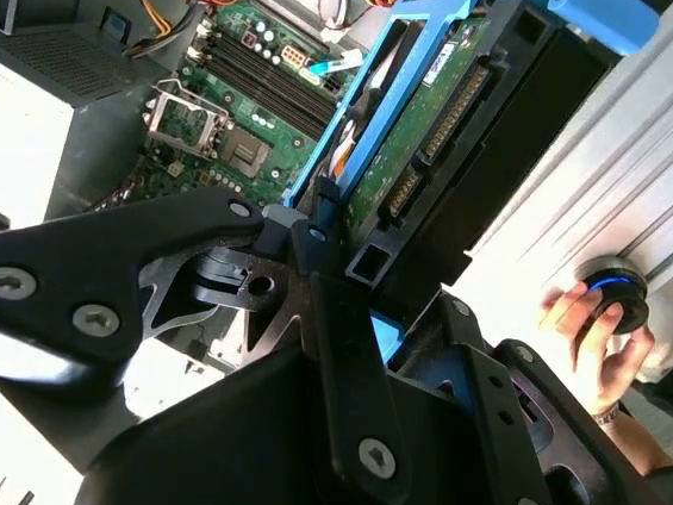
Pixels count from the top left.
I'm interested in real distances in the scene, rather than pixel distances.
The vector from point [332, 27] to point [556, 125] has a length of 328 mm.
The distance from the camera to point [672, 409] is 760 mm.
Point [616, 410] and point [156, 319] are 553 mm apart.
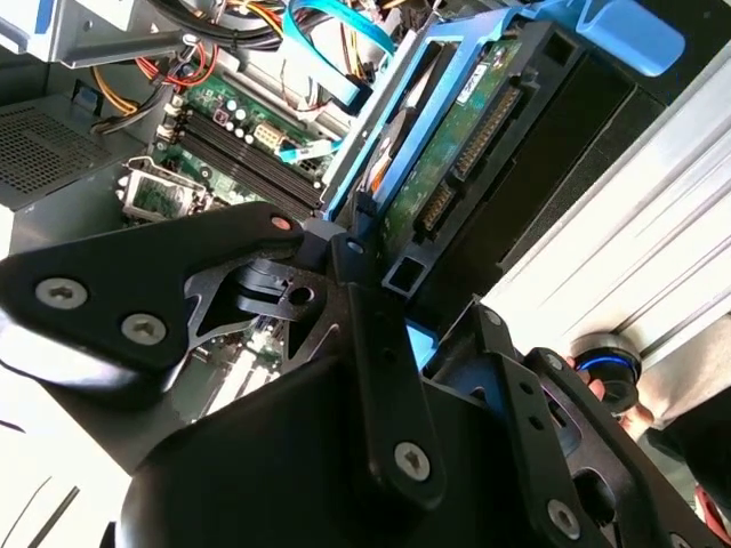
The vector from point [632, 301] to point [141, 436] has a length of 448 mm.
The distance from the camera to point [633, 367] is 423 mm.
Point [440, 287] and point [438, 394] are 39 mm apart.
